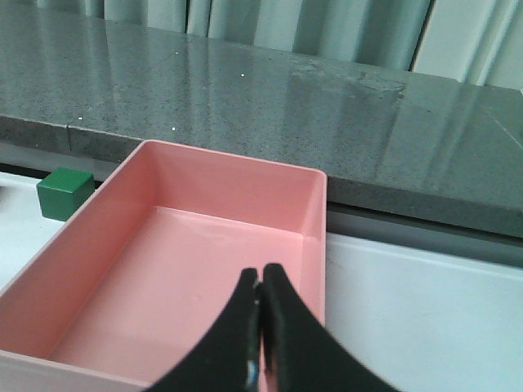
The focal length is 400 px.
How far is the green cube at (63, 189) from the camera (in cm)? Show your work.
Physical size ~ 7.1 cm
Endpoints: (42, 212), (82, 171)
Apparent size = sqrt((82 - 42)**2 + (212 - 171)**2) = 57 px
Depth = focal length * physical size / apparent size = 400 * 7.1 / 57 = 49.8 cm
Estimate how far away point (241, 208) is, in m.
0.548
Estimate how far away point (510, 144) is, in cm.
70.9
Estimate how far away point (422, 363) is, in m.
0.411
